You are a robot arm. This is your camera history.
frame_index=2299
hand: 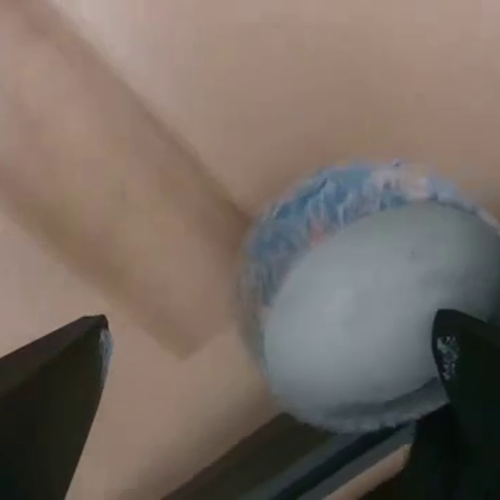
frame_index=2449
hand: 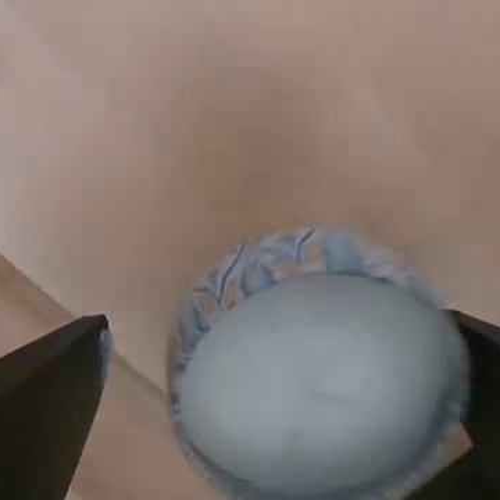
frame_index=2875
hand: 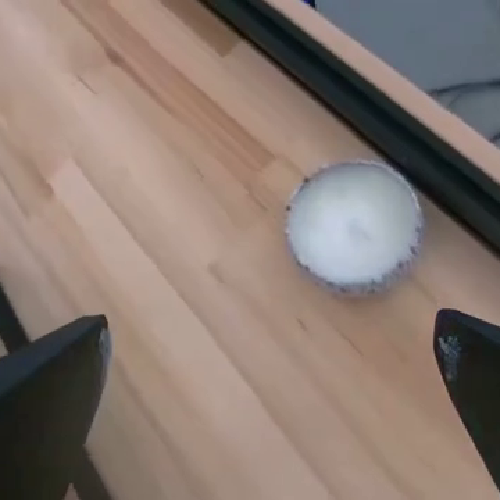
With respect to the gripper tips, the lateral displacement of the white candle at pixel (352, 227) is 0.04 meters to the right.
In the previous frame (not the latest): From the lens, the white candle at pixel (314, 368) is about 0.09 meters away.
